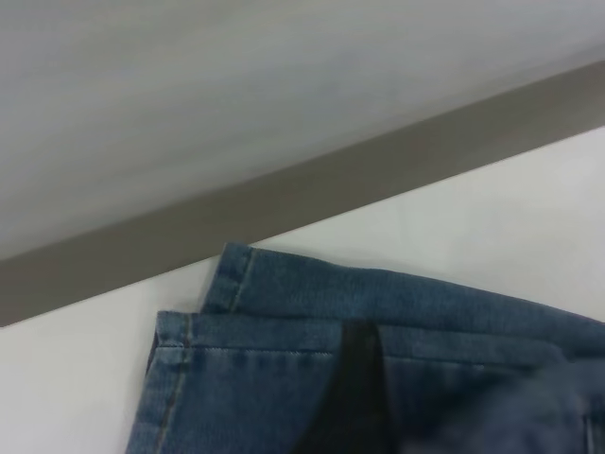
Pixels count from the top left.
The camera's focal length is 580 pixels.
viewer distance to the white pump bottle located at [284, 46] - no white pump bottle in this image
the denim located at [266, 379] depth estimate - 313 millimetres
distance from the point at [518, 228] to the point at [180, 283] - 204 millimetres
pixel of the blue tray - not found
